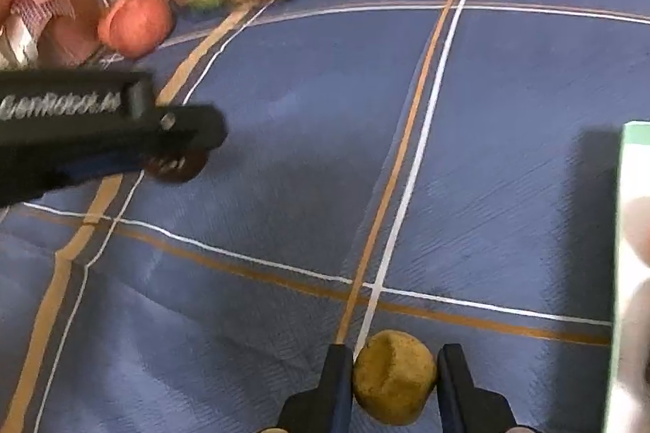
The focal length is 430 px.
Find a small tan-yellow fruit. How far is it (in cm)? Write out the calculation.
Pixel: (393, 386)
Edge pixels: (372, 417), (412, 336)
Apparent size = √((412 - 372)² + (417 - 336)²) = 90 px
Actual size ≈ 2.4 cm
Distance = focal length · actual size / apparent size = 430 · 2.4 / 90 = 11.5 cm
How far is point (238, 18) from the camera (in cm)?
36.6
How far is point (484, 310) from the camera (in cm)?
17.1
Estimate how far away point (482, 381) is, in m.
0.157
